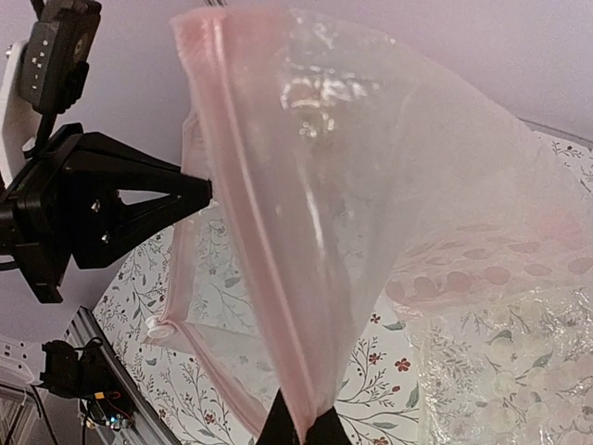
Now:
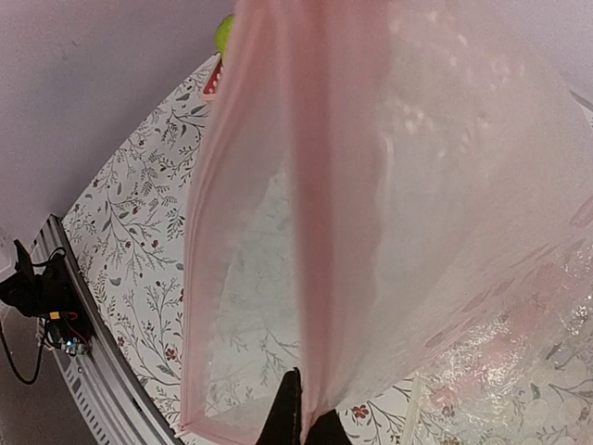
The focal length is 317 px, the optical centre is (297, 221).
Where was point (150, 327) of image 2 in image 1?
[188, 398]
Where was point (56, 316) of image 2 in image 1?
[101, 396]
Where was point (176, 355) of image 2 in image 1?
[215, 419]
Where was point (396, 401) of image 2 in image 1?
[409, 429]
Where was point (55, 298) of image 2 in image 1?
[96, 380]
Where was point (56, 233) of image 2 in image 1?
[88, 323]
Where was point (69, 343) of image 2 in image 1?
[112, 419]
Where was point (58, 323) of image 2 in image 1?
[101, 402]
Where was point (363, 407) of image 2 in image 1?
[383, 439]
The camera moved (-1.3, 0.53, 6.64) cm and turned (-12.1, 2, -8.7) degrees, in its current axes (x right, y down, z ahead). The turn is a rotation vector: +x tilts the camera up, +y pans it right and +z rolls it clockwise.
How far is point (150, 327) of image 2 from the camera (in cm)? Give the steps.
Same point in image 1: (188, 398)
Lens distortion: too large to triangulate
Estimated depth ≈ 36.8 cm
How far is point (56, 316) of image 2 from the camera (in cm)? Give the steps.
Same point in image 1: (101, 396)
Lens distortion: too large to triangulate
Estimated depth ≈ 36.4 cm
